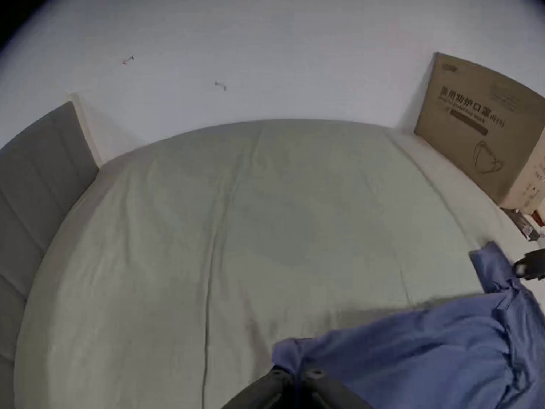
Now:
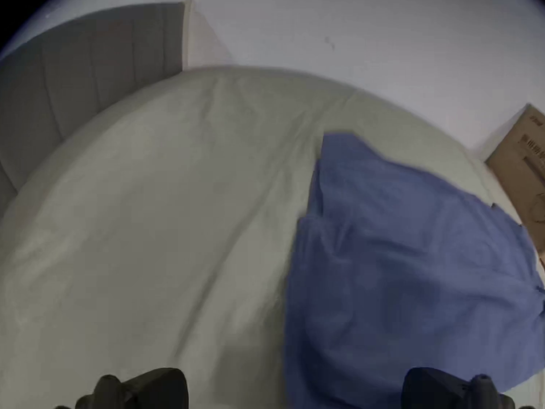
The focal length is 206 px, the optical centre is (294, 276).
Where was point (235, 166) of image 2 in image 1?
[174, 318]
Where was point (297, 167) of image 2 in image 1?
[221, 296]
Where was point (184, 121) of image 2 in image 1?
[117, 265]
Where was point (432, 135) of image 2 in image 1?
[350, 141]
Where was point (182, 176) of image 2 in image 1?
[142, 342]
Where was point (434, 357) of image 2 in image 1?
out of view
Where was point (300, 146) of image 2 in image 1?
[216, 263]
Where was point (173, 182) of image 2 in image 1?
[139, 351]
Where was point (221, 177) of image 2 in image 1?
[168, 335]
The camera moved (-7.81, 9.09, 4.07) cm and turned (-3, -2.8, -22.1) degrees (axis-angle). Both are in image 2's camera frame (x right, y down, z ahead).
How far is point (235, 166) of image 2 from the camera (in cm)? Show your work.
In image 1: (174, 318)
Lens distortion: too large to triangulate
Estimated depth ≈ 17.8 cm
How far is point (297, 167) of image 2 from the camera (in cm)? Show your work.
In image 1: (221, 296)
Lens distortion: too large to triangulate
Estimated depth ≈ 19.3 cm
